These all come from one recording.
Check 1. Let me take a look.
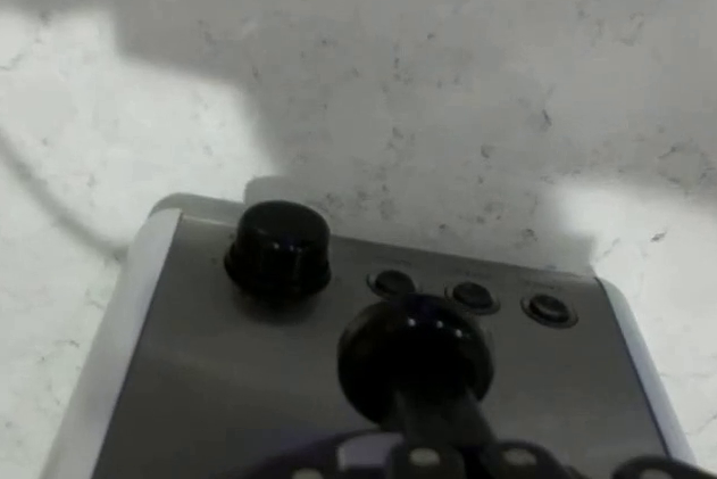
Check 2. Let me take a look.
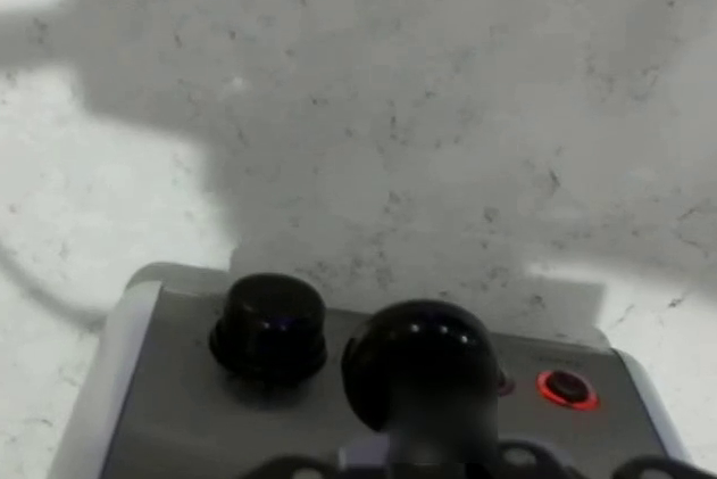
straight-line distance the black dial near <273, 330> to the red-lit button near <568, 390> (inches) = 3
